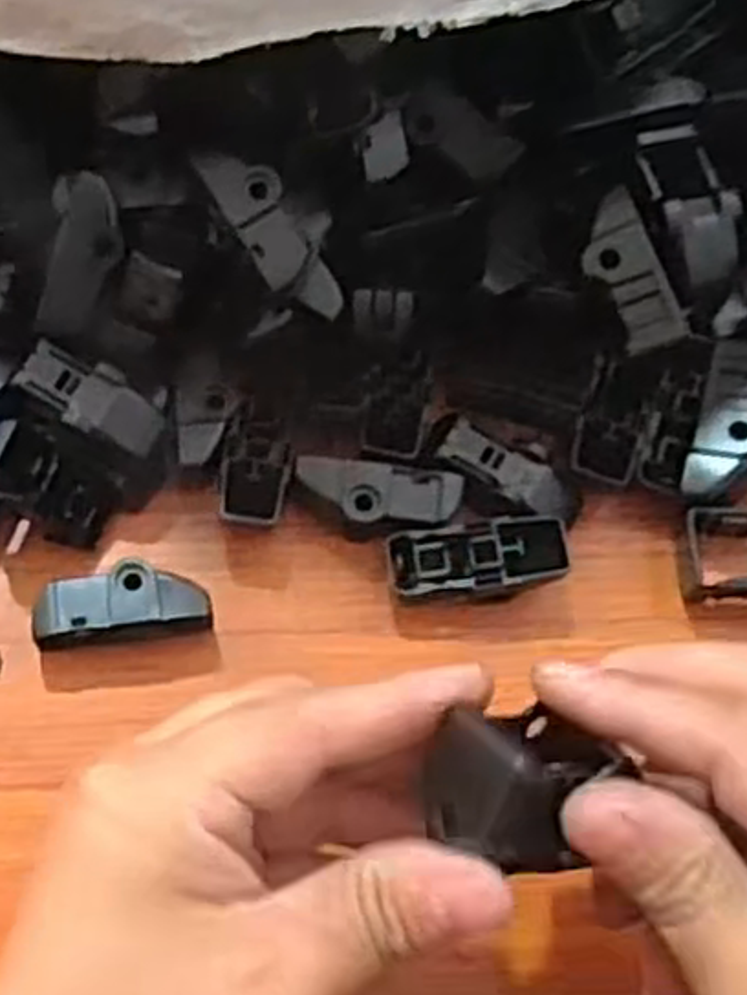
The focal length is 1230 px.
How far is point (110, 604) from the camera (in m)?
0.32
